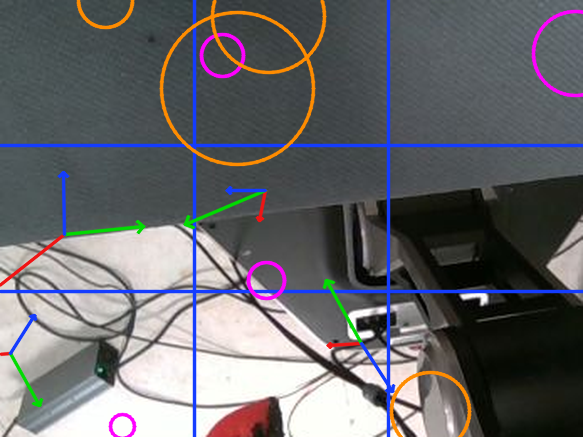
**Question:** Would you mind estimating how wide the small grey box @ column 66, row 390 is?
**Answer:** 0.09m.

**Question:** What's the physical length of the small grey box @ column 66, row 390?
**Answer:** 0.24m.

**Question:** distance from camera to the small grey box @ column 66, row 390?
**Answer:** 1.31m.

